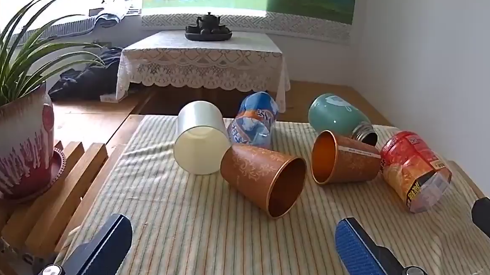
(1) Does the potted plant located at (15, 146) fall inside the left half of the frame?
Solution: Yes
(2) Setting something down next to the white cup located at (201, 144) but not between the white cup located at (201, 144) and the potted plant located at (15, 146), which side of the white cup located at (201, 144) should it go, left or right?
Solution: Right
